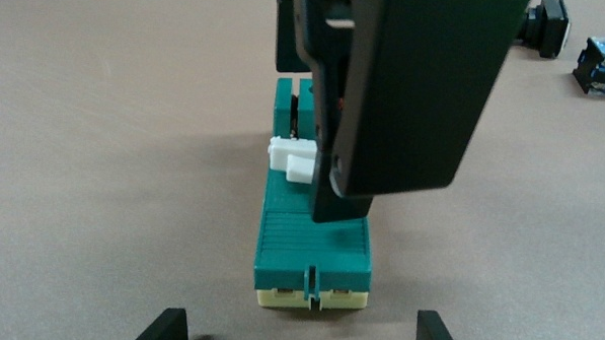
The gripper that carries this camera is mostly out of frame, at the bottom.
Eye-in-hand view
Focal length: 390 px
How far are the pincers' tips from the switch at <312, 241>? Approximately 4 cm.
